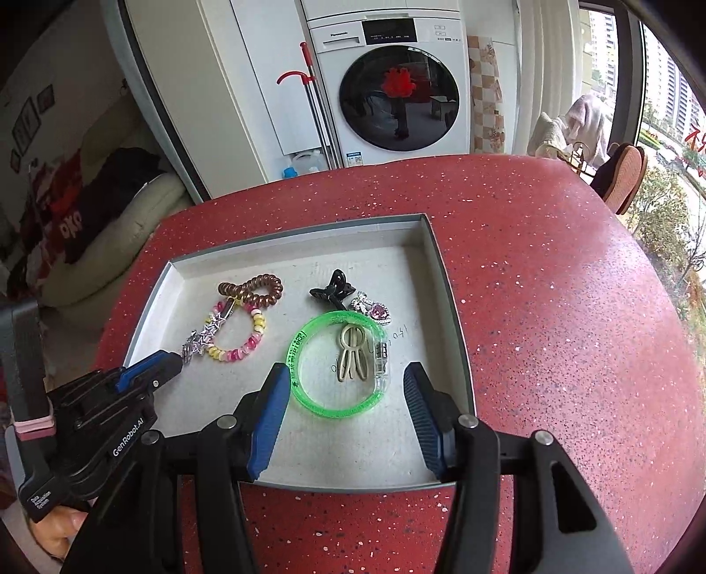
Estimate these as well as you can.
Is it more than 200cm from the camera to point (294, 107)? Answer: nope
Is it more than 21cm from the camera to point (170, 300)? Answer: yep
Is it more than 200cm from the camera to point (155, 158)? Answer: nope
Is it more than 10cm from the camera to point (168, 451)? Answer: nope
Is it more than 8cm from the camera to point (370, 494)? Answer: yep
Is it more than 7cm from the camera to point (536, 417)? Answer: yep
